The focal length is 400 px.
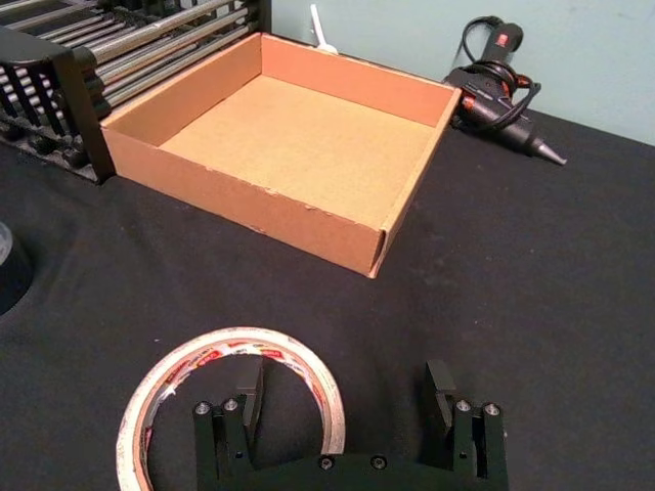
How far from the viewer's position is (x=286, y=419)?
0.180 meters

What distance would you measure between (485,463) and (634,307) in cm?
16.9

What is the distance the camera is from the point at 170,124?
1.023ft

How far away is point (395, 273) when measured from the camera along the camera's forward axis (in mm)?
243

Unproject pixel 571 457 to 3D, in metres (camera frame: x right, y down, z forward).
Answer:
(0.108, 0.092, 0.178)

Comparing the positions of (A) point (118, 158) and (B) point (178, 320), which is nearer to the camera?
(B) point (178, 320)

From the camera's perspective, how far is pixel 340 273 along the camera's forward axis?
9.44 inches

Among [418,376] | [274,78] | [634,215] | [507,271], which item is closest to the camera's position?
[418,376]

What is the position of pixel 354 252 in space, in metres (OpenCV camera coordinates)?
(0.014, 0.000, 0.231)

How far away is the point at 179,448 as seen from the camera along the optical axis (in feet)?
0.554

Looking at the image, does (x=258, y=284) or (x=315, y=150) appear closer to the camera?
(x=258, y=284)

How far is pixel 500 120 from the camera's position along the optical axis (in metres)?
0.334

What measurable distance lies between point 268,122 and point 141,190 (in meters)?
0.125

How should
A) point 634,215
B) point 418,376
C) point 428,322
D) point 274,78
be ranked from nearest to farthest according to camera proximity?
point 418,376 → point 428,322 → point 634,215 → point 274,78

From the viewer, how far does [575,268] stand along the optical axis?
10.19 inches

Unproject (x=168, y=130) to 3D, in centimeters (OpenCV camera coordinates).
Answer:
(-12.5, -9.4, 31.2)

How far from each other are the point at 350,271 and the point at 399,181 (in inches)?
3.88

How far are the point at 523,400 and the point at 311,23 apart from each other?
450 millimetres

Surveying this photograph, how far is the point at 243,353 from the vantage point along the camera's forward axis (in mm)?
200

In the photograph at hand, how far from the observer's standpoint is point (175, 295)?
0.721 feet

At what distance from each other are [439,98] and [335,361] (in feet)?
0.834

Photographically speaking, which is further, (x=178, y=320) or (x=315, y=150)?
(x=315, y=150)

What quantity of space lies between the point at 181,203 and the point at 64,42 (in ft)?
0.902
